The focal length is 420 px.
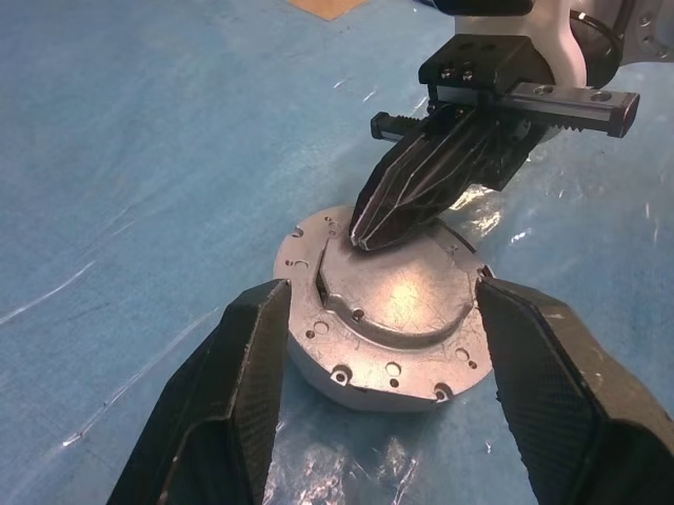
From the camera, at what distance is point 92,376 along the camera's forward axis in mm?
162

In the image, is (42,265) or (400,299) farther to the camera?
(42,265)

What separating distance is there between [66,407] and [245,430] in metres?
0.13

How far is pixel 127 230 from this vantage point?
0.20 m

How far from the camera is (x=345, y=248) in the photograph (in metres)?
0.16

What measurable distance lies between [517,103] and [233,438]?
15.0cm

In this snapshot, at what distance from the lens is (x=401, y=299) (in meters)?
0.15

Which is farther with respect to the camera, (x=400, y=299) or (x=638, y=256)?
(x=638, y=256)

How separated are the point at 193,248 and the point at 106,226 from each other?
4.5 centimetres

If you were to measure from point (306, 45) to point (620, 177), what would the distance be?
27.2 centimetres

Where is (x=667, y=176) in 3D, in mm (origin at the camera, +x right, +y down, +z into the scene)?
(259, -62, 320)

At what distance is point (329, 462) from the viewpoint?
158mm

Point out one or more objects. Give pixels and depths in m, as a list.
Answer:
- motor housing [326,369]: 0.134 m
- lid [396,316]: 0.144 m

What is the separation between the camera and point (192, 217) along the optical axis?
0.21 metres

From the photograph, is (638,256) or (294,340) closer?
(294,340)

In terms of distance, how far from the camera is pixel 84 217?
205 millimetres

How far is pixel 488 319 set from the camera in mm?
99

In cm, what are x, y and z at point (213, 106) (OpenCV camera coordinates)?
(-8.3, -10.0, 27.7)
